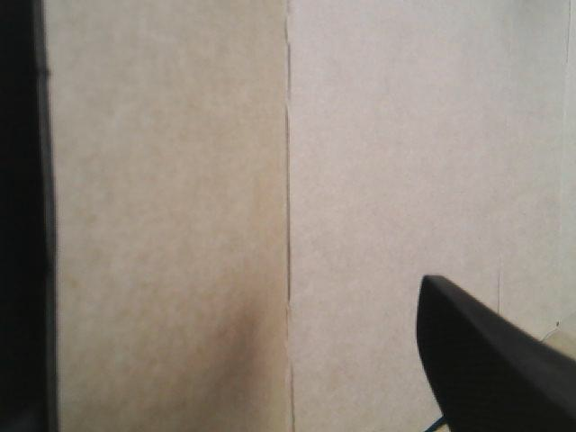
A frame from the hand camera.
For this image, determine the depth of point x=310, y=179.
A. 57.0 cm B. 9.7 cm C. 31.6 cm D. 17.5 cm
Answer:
D. 17.5 cm
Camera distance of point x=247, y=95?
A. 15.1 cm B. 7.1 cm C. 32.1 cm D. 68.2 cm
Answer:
A. 15.1 cm
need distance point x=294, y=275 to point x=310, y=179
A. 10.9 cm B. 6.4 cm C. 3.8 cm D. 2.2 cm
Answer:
C. 3.8 cm
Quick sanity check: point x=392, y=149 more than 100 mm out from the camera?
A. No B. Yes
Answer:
B. Yes
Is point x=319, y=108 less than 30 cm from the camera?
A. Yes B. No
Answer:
A. Yes
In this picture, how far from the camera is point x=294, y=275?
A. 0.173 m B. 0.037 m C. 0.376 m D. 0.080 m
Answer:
A. 0.173 m
